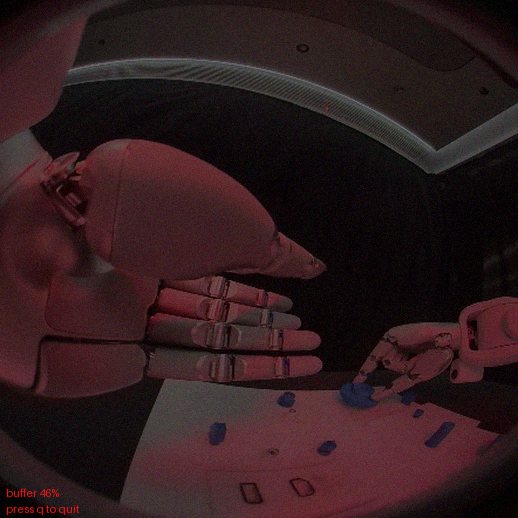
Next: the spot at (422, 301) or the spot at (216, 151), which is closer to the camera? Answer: spot at (216, 151)
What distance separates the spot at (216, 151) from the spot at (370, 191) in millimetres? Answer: 721
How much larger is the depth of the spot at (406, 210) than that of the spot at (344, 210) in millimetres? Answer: 141
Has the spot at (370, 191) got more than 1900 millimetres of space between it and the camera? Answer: no
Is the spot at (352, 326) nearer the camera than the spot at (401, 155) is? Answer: yes
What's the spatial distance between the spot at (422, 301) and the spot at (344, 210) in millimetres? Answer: 661
